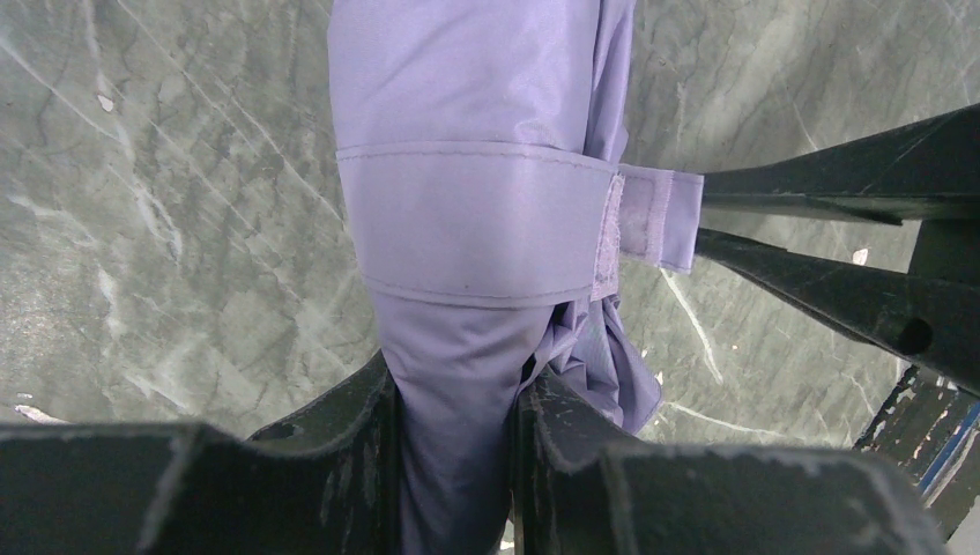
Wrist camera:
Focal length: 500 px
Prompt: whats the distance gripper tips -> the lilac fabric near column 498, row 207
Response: 6.7 cm

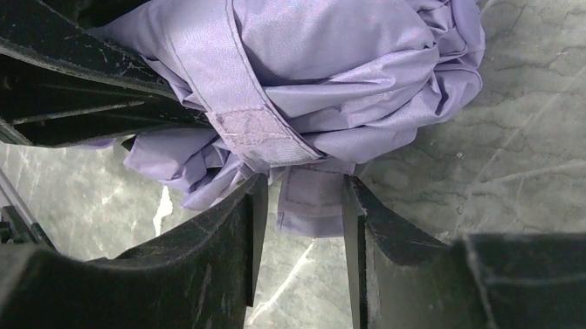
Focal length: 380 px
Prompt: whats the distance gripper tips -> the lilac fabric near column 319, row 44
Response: 6.6 cm

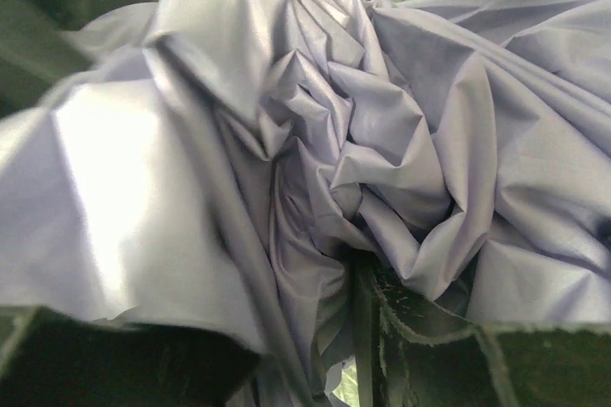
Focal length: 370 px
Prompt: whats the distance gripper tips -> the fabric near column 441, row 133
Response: 6.9 cm

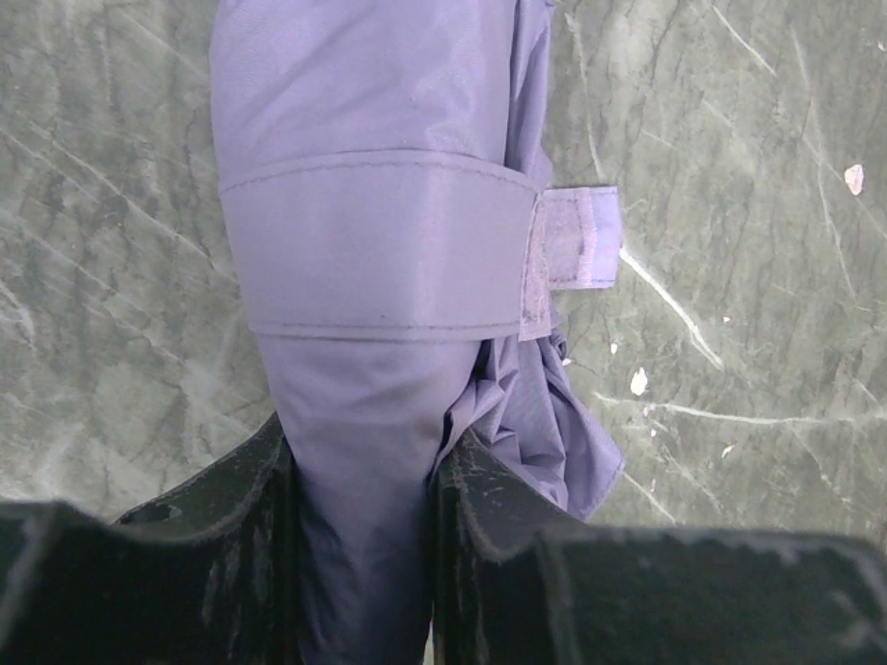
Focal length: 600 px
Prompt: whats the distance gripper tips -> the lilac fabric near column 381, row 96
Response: 7.9 cm

